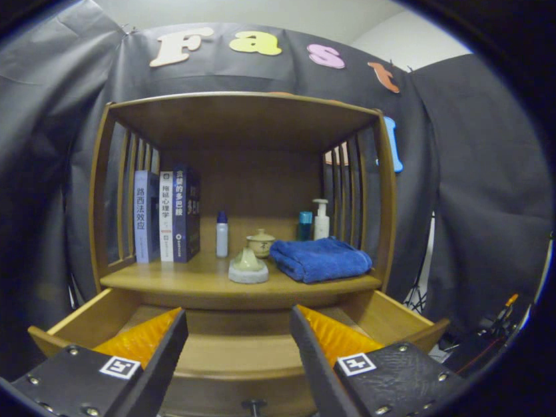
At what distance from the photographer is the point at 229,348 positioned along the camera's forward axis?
0.295 m

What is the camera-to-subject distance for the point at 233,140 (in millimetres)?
597

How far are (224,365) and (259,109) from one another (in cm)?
55.3

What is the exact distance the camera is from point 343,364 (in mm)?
63

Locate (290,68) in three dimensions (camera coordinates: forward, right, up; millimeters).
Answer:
(775, 92, 716)

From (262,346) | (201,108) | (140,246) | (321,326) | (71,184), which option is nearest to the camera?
(321,326)

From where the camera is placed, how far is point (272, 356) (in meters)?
0.282

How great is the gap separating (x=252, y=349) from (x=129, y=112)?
59.4 centimetres

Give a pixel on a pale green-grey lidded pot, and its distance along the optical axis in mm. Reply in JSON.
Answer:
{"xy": [248, 266], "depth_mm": 370}

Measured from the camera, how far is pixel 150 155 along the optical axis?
533mm

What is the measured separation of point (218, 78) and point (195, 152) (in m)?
0.410

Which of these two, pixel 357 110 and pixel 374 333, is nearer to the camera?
pixel 374 333

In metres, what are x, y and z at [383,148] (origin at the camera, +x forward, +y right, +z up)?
(0.403, 0.223, 0.145)

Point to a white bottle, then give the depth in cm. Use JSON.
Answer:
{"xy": [222, 234], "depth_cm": 56.0}

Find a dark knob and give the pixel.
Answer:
(252,404)

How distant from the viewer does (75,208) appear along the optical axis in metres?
0.479

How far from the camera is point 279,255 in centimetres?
45.7

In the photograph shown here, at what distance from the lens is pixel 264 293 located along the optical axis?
32.2cm

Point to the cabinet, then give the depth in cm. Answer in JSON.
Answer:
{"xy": [242, 122], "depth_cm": 49.0}

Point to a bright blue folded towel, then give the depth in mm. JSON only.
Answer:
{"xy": [318, 258], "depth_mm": 383}

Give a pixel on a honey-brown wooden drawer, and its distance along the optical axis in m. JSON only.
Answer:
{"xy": [239, 354], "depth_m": 0.281}

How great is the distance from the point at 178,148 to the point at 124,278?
0.488 m

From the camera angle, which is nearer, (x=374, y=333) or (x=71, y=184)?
(x=374, y=333)
